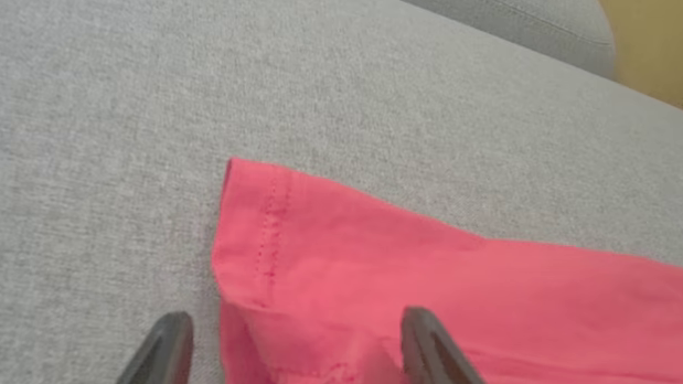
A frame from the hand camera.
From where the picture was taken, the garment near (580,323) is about 163 millimetres away.
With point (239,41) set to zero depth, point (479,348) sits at -87 millimetres.
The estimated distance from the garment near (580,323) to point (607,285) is 23 millimetres.
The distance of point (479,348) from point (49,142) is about 134 millimetres.
